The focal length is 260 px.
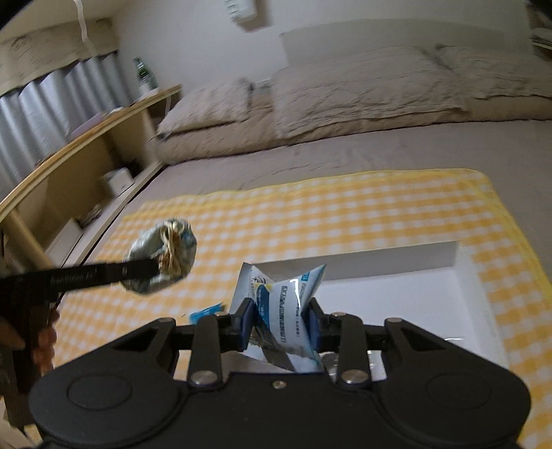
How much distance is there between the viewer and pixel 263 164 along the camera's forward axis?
77.9 cm

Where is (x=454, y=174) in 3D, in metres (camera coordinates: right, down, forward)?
(0.394, -0.148, 0.477)

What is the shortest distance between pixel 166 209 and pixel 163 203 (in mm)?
55

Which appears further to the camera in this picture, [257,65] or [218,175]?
[257,65]

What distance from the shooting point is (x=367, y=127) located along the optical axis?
769 millimetres

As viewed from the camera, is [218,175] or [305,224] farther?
[218,175]

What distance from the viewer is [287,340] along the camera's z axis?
0.393 ft

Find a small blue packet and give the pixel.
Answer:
(207, 311)

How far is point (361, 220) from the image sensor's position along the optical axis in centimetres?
46.2

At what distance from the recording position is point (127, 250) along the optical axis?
58.3 cm

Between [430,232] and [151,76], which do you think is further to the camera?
[151,76]

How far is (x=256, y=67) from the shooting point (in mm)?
1016

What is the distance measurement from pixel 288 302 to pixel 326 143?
756 mm

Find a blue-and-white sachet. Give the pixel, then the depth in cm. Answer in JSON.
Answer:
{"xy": [285, 311], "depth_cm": 12.1}

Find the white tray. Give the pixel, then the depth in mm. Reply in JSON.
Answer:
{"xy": [459, 276], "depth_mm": 302}

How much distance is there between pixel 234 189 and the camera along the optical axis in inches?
27.45

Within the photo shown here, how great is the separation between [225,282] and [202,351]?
386 millimetres

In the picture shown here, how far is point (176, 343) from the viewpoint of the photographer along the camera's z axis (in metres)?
0.083

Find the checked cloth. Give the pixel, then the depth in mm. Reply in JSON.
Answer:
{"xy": [345, 214], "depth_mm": 488}

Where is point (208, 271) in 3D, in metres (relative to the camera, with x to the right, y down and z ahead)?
(-0.141, 0.061, 0.475)

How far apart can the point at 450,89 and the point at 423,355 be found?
3.233 ft
